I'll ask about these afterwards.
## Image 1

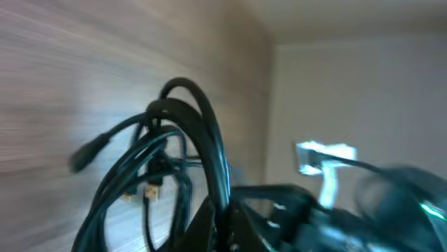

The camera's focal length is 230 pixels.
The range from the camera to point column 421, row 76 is 71 cm.
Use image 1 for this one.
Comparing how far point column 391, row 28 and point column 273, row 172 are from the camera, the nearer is point column 391, row 28.
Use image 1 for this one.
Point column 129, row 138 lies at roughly 30 cm from the camera.
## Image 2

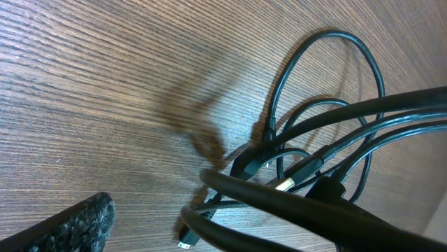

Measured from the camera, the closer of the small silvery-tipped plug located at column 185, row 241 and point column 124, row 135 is point column 124, row 135.
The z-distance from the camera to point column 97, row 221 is 8 cm.
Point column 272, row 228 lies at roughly 24 cm from the camera.
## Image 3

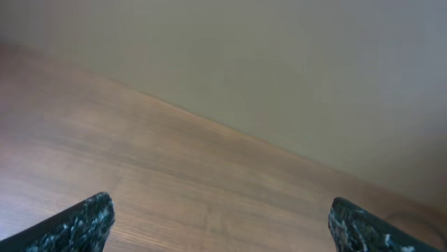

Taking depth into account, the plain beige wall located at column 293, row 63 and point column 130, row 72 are 42 cm apart.
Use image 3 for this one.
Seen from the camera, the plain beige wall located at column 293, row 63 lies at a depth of 56 cm.
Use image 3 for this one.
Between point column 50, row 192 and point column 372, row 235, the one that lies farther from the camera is point column 50, row 192.
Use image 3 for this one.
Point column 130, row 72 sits 59 cm from the camera.
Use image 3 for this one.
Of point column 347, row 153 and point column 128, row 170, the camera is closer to point column 128, row 170.
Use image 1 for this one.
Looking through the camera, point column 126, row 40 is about 29 cm away.
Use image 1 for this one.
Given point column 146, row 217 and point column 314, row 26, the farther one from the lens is point column 314, row 26.
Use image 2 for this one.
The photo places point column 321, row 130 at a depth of 23 cm.
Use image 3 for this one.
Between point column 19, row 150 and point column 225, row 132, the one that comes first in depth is point column 19, row 150.
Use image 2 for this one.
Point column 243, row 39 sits 15 cm from the camera.
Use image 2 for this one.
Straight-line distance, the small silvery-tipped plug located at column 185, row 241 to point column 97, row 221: 11 cm.
